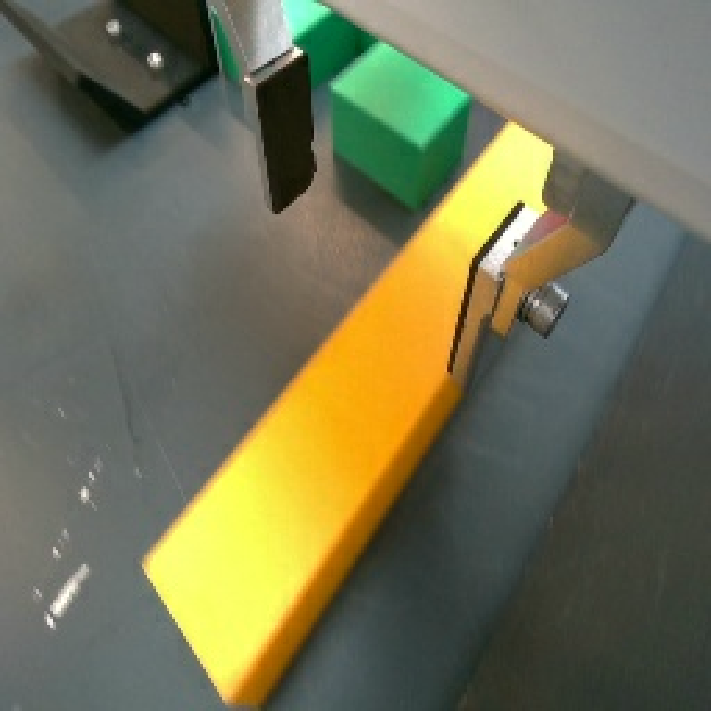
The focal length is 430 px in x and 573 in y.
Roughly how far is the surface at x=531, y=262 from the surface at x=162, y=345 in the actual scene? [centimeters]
16

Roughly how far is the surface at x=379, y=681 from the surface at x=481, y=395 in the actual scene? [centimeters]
9

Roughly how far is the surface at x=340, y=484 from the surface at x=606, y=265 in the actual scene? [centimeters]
16

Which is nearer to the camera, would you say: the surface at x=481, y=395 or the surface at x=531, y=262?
surface at x=531, y=262

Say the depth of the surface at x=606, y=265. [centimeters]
21

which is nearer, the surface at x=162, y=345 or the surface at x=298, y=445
surface at x=298, y=445

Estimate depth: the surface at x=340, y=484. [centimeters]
13

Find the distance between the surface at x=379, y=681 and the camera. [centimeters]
14

